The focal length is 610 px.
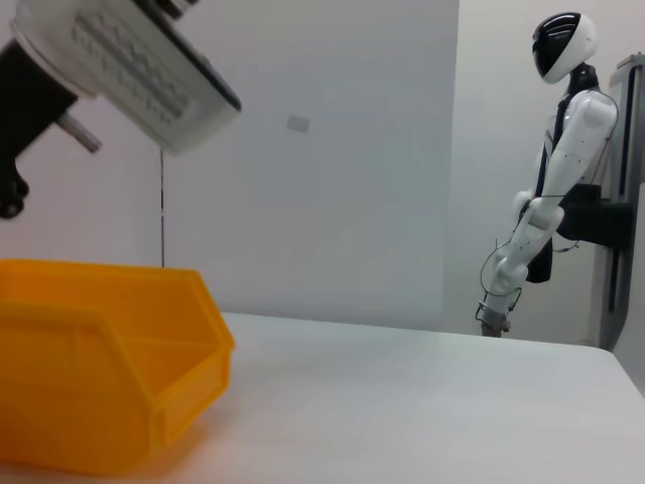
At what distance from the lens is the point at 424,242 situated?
79.9cm

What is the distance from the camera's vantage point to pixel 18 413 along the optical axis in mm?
417

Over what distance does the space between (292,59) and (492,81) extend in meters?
1.678

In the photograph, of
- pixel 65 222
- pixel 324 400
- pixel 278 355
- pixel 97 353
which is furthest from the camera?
pixel 65 222

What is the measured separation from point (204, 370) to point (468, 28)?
2149 millimetres

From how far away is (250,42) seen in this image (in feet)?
2.704

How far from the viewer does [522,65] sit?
2271 millimetres

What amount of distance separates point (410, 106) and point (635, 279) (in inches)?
52.04

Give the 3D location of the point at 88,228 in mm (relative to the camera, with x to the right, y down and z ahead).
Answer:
(-301, -21, 817)

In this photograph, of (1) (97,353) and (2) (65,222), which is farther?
(2) (65,222)

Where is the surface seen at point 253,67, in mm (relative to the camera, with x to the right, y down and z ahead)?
(-84, -238, 827)

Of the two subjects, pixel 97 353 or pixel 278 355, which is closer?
pixel 97 353

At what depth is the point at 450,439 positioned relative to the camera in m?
0.483

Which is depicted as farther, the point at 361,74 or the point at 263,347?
the point at 361,74

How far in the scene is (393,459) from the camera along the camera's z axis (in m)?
0.450

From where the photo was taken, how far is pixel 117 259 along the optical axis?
2.819ft

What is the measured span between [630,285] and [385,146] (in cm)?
133.5

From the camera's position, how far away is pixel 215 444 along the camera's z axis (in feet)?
1.536

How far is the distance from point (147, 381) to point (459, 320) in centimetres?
206.5

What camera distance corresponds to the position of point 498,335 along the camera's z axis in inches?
75.18

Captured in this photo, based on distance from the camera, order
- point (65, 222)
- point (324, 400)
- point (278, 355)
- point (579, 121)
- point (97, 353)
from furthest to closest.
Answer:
point (579, 121) > point (65, 222) > point (278, 355) > point (324, 400) > point (97, 353)

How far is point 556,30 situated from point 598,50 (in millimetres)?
473

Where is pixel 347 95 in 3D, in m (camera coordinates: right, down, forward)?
(0.041, -0.195, 0.803)
